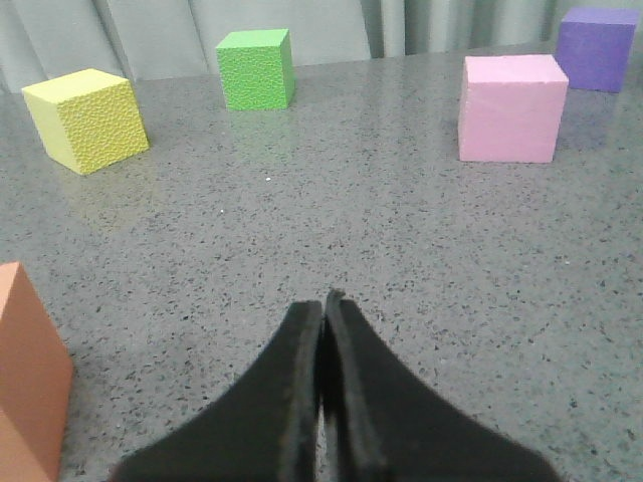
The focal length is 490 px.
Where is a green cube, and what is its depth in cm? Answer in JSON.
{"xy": [255, 57], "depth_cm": 45.4}
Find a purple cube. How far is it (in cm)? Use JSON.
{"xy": [595, 35], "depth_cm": 43.6}
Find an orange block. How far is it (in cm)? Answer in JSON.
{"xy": [36, 369], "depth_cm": 18.4}
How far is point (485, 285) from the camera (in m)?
0.250
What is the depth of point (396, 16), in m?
0.586
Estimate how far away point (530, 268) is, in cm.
25.9
